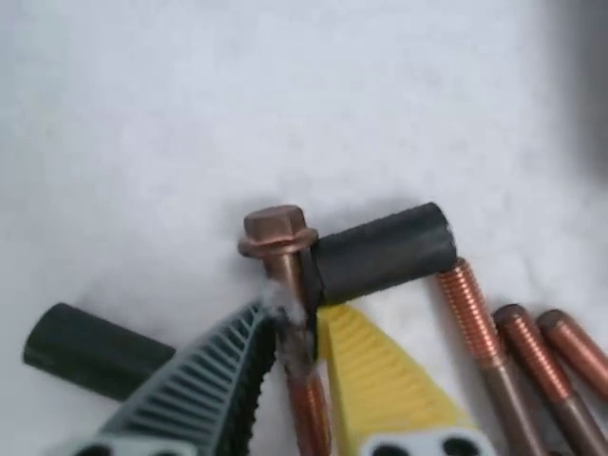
What is the distance between the camera and the flanged hex-head bolt at column 276, row 233? In centimetres, please. Roughly is fine. 11 centimetres.
please estimate depth for the short black cylindrical sleeve at column 380, row 251
In centimetres, please. Roughly is fine. 11 centimetres.
Tell me whether pixel column 336, row 342 is closer to the camera than pixel column 352, row 220. Return a boolean. True
How distant is the short black cylindrical sleeve at column 380, row 251 from the flanged hex-head bolt at column 276, row 233? In centimetres, please. Roughly is fine. 3 centimetres.
I need the actual distance from pixel column 336, row 342 to pixel column 266, row 135, not the on-screen one. In centimetres, please. Roughly is fine. 6 centimetres.
Camera distance of pixel column 28, row 65? In centimetres, please. Roughly is fine. 12 centimetres.
Tell me the distance from the camera to pixel column 96, row 244. In centimetres, please. Roughly is fine. 13 centimetres.
